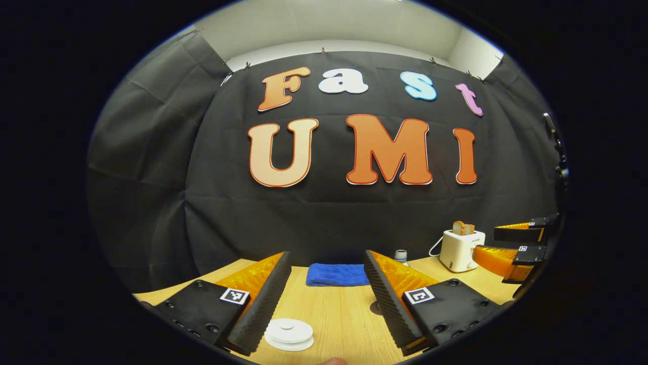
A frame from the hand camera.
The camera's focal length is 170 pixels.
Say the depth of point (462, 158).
about 0.539 meters
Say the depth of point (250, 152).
about 0.655 meters
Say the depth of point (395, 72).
about 0.607 meters
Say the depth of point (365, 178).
about 0.598 meters
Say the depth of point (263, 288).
about 0.077 meters
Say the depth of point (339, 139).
about 0.622 meters
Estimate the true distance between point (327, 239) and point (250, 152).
about 0.538 meters
